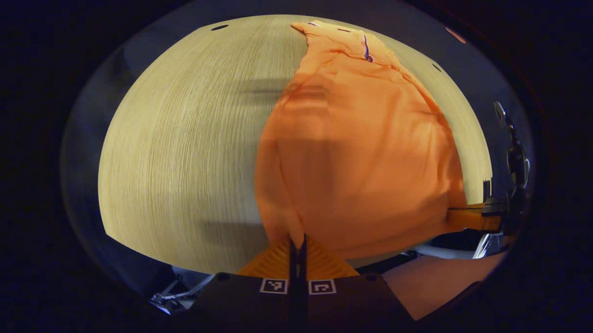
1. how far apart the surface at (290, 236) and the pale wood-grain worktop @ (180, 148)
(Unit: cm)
Roughly 16.2 cm in a straight line.
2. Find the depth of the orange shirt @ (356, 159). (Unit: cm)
Looks like 15.8 cm.
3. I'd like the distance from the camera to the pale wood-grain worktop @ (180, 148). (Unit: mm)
Its depth is about 144 mm.
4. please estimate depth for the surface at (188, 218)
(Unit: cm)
Looks like 13.1 cm.
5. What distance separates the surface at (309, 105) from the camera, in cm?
Approximately 16.9 cm.
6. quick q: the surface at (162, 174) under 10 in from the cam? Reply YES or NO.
YES
